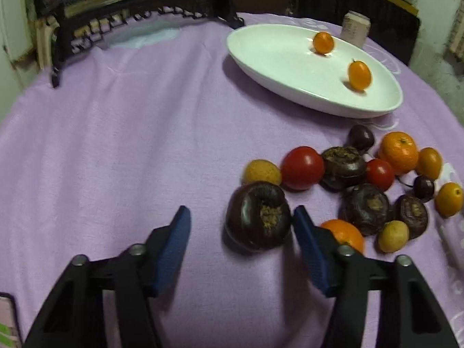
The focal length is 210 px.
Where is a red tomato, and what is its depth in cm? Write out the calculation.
Position in the image: (302, 167)
Edge pixels: (302, 146), (302, 189)
Span in the image = 189 - 146 = 43 px
Real span ≈ 3.0 cm
Depth = focal length × real span / span in the image = 210 × 3.0 / 43 = 14.7 cm
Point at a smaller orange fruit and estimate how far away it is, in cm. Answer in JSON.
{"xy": [346, 233], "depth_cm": 10.4}
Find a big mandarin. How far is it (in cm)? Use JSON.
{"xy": [398, 150], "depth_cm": 15.5}
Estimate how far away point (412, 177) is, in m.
0.168
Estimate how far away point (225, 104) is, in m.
0.209
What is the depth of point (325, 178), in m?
0.149
